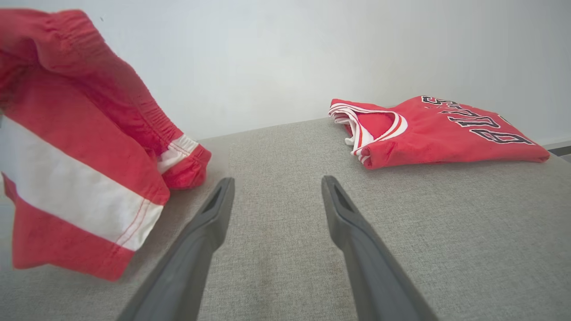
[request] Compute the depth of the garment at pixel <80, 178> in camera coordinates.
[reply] Approx. 15.0 cm.
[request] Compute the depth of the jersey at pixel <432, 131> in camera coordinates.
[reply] Approx. 24.4 cm.
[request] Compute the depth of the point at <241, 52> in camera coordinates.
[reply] Approx. 47.6 cm.
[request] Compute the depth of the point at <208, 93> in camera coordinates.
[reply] Approx. 52.0 cm.
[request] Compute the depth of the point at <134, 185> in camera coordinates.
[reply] Approx. 17.6 cm.
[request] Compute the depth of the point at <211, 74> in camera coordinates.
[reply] Approx. 49.8 cm.
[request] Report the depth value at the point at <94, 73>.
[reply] Approx. 14.9 cm.
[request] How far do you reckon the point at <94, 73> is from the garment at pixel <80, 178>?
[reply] Approx. 7.5 cm.
